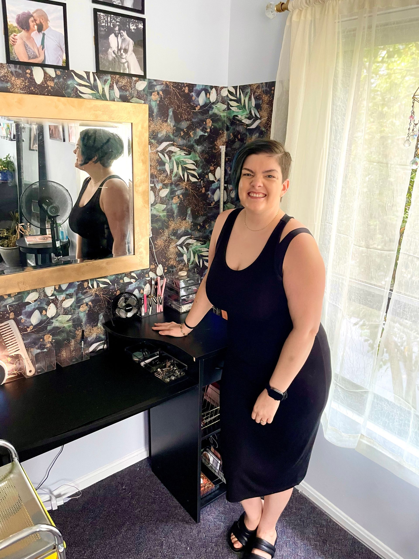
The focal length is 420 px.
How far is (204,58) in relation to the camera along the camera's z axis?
2.04m

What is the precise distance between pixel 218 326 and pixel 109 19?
1.37 meters

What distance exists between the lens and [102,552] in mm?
1812

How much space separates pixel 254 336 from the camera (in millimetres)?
1515

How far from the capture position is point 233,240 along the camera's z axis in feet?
5.23

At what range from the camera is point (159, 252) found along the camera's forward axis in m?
2.12

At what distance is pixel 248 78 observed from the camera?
2.06 meters

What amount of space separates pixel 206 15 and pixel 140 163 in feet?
2.60

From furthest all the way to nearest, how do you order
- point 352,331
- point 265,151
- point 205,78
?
point 205,78 → point 352,331 → point 265,151

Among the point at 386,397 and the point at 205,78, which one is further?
the point at 205,78

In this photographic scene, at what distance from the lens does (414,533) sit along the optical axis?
169 centimetres

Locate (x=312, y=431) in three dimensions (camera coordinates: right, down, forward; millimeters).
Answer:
(391, 577, 1598)

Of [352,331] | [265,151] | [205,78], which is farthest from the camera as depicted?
[205,78]

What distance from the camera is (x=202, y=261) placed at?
2340 millimetres

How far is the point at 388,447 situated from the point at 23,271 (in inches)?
63.7

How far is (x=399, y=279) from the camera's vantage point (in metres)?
1.52

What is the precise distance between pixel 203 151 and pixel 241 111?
0.89 ft

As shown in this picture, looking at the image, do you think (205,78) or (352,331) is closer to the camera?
(352,331)

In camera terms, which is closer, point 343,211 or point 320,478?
point 343,211

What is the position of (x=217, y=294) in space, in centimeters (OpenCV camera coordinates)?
(3, 6, 157)

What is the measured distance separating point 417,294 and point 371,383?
0.43m

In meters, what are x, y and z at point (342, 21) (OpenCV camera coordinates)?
(0.49, -0.95, 1.54)

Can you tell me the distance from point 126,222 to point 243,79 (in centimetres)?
93
